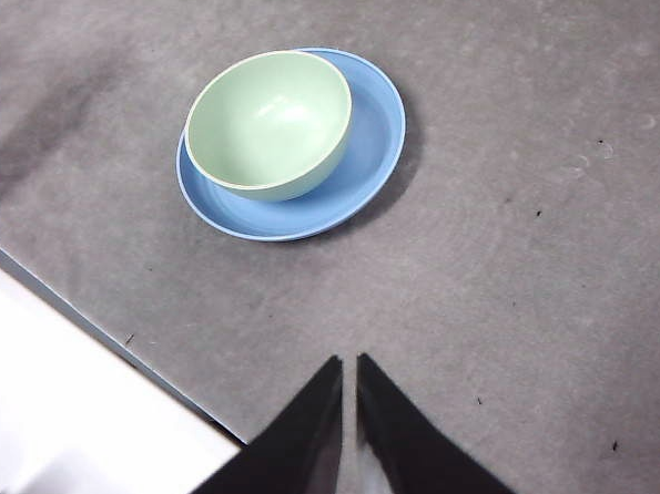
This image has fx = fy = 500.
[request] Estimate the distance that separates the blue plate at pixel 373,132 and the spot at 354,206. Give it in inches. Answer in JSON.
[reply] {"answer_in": 2.9}
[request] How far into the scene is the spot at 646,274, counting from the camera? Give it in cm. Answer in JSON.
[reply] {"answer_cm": 33.9}
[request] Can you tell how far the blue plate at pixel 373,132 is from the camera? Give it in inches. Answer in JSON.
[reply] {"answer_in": 17.0}
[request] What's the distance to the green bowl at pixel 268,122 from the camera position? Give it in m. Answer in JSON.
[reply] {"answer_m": 0.456}
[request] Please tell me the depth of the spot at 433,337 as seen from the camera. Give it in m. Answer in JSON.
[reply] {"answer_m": 0.350}
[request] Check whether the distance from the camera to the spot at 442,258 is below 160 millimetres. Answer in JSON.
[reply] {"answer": false}
